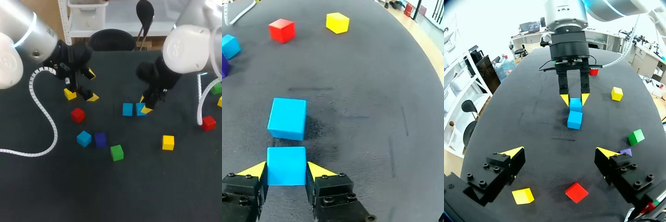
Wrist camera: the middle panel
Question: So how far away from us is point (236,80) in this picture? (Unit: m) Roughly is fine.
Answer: 0.14 m

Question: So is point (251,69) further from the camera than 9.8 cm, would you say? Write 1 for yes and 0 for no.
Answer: 1

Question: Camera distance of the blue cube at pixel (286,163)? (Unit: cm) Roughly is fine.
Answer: 9 cm

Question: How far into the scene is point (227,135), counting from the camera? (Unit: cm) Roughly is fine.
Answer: 11 cm

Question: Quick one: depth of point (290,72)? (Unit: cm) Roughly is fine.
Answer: 16 cm

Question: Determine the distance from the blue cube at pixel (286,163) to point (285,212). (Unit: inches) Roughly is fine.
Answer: 2 in

